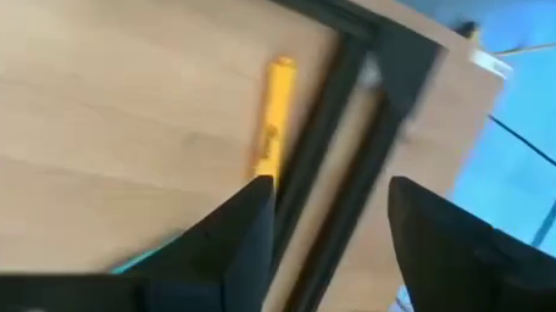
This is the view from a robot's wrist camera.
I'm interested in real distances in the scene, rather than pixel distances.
est. distance the spot at pixel column 532, row 127 to the spot at pixel column 285, row 143 ... 117.4 cm
est. distance the spot at pixel column 104, row 55 to the spot at pixel column 213, row 50 ... 6.6 cm
est. distance the spot at pixel column 5, row 250 to the spot at pixel column 495, row 200 ... 131.6 cm
